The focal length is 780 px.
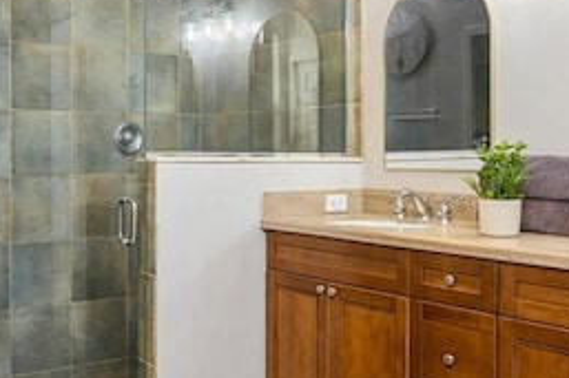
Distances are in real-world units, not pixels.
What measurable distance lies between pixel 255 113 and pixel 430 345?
4.02ft

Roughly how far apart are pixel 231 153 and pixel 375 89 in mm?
763

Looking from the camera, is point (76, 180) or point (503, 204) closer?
point (503, 204)

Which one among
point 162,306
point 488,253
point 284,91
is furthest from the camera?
point 284,91

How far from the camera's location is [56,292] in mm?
3343

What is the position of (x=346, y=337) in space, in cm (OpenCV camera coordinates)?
(21, 52, 288)

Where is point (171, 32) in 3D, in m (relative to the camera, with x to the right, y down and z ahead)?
(-0.47, -0.66, 3.20)

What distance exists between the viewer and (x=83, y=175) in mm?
3238

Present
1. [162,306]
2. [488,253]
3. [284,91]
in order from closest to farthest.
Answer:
[488,253] < [162,306] < [284,91]

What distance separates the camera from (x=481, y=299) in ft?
8.09

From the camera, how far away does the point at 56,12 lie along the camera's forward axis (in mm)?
3270

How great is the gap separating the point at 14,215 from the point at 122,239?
0.57m

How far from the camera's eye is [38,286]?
331 centimetres

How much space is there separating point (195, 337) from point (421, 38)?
1527 millimetres

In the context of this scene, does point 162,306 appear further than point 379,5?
No

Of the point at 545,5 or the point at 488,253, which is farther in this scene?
the point at 545,5

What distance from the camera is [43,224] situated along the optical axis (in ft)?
10.8

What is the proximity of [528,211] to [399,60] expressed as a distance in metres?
0.91

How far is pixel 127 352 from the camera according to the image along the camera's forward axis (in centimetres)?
312

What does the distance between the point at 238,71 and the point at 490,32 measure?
100 cm

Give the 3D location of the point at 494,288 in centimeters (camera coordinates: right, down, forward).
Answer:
(60, 29, 243)

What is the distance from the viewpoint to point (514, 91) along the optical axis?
3053 millimetres

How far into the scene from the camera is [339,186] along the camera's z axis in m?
3.47
